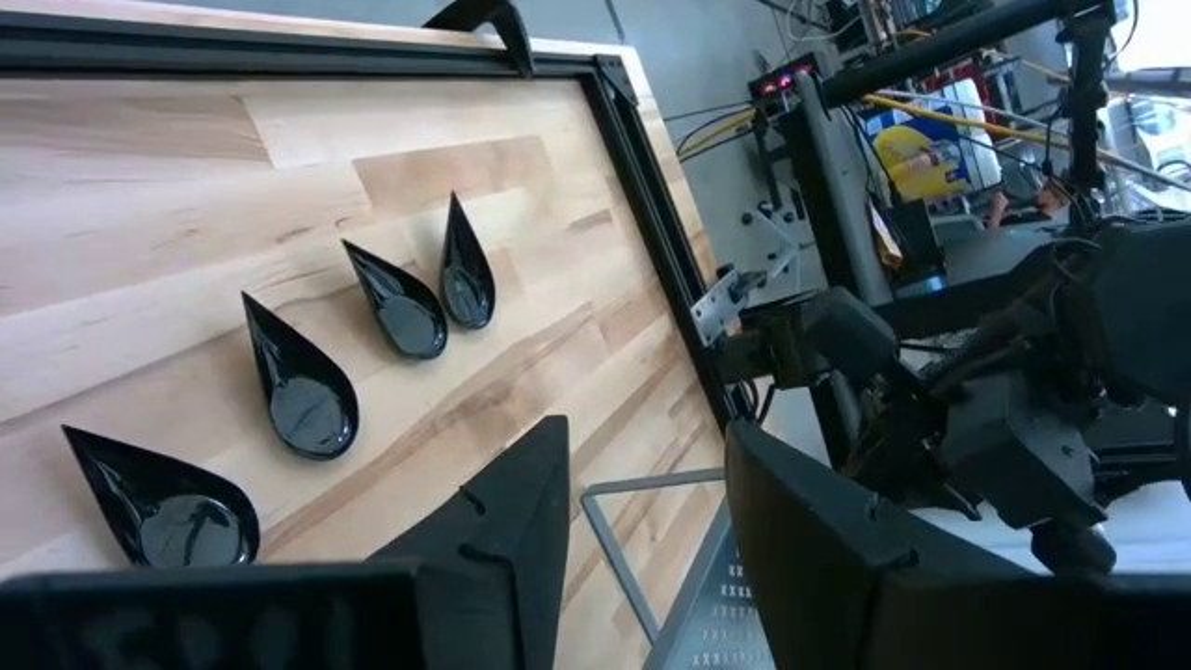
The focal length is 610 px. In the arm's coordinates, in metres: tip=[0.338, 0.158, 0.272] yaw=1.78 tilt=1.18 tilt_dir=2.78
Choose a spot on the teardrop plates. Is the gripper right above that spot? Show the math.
Teardrop plates: at (298, 380)
Going straight down, the gripper lands at: (118, 585)
Offset right in the image ≈ 0.038 m
Offset up in the image ≈ 0.103 m
Image right, in the arm's axes = (cos(yaw), sin(yaw)) = (cos(1.78), sin(1.78)) = (-0.208, 0.978)
Image up, in the arm's axes = (-sin(yaw), cos(yaw)) = (-0.978, -0.208)
Move = offset right × image right + offset up × image up = 0.038 × (-0.208, 0.978) + 0.103 × (-0.978, -0.208) = (-0.109, 0.016) m
Target = tip + move = (0.338, 0.158) + (-0.109, 0.016) = (0.229, 0.174) m
Distance to move = √((-0.109)² + 0.016²) = 0.110 m
Lined up (within 0.02 m)? 0.110 ≥ 0.02, so no
